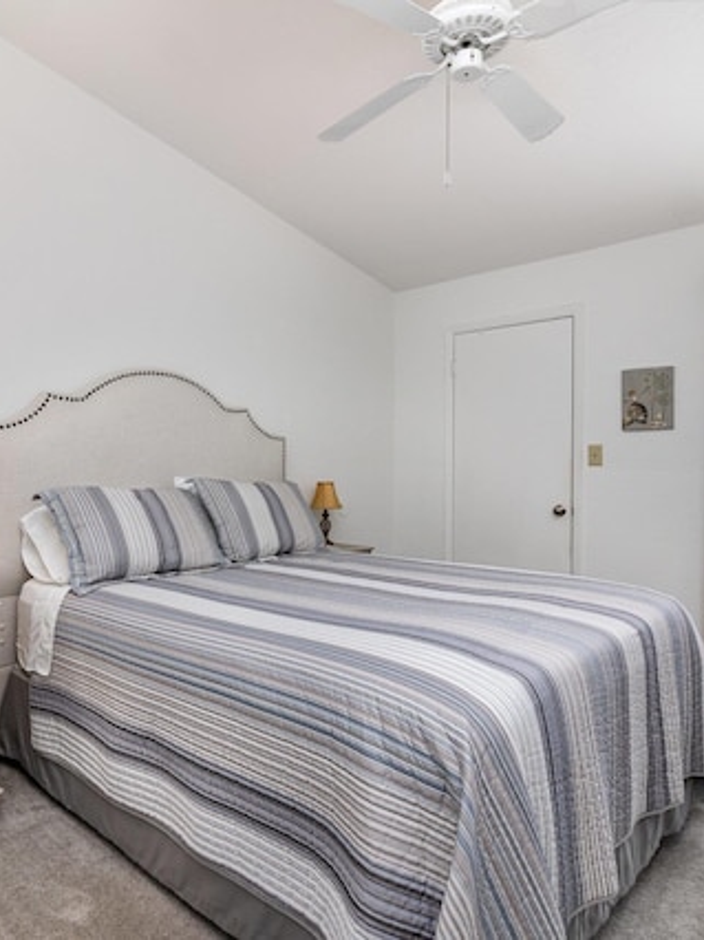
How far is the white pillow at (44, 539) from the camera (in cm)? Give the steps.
Edges: (39, 504), (51, 584)
Actual span ~ 31.9 cm
Span in the image = sqrt((51 - 39)**2 + (584 - 504)**2) = 81 px
Focal length ~ 670 px
Depth = focal length * actual span / span in the image = 670 * 31.9 / 81 = 263.9 cm
